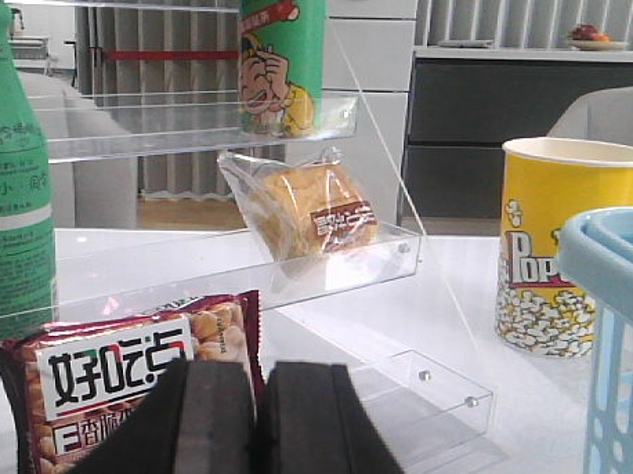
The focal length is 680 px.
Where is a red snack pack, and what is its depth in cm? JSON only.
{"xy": [75, 379], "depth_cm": 32.7}
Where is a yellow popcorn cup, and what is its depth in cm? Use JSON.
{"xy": [557, 178], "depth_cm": 54.6}
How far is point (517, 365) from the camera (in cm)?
59.1
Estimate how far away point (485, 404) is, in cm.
52.5
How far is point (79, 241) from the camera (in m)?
0.902
